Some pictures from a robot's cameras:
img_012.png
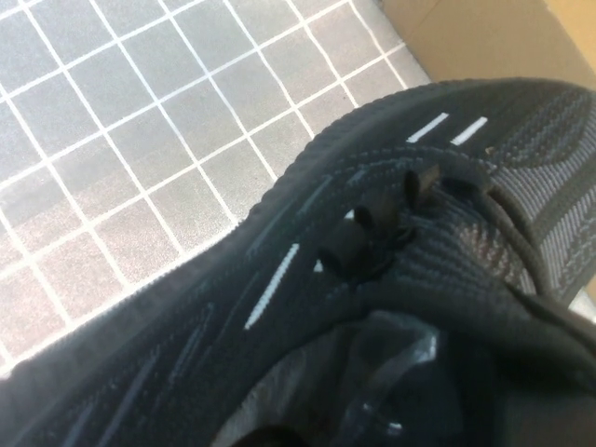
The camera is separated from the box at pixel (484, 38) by 13.2 in.
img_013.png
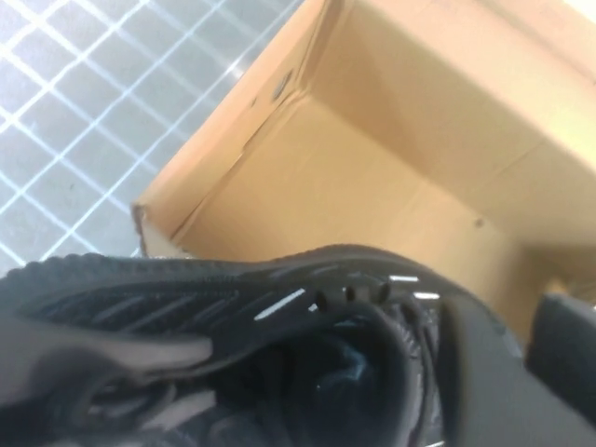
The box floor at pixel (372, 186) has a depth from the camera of 19.2 in.
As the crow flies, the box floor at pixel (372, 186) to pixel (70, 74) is 10.7 in.
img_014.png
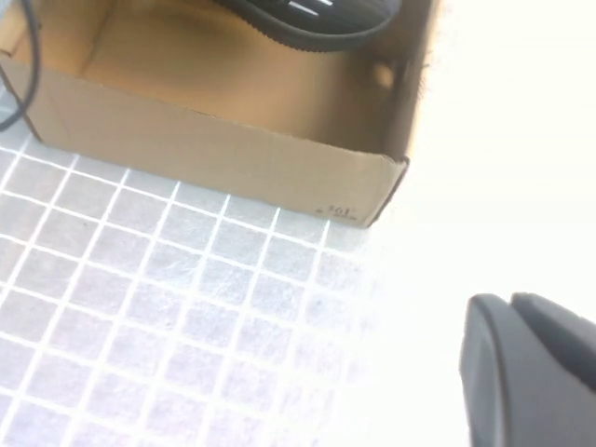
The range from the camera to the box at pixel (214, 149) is 17.9 in.
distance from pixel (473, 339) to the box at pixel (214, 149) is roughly 14.4 in
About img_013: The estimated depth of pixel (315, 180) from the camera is 18.9 in.
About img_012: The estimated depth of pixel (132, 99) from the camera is 14.5 in.
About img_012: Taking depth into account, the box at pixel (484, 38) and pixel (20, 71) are 11.3 in apart.
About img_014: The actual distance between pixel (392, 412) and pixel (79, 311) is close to 10.7 in.
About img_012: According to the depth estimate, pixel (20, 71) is 14.1 in from the camera.
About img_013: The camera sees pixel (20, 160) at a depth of 17.4 in.
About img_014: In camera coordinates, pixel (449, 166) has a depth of 22.3 in.
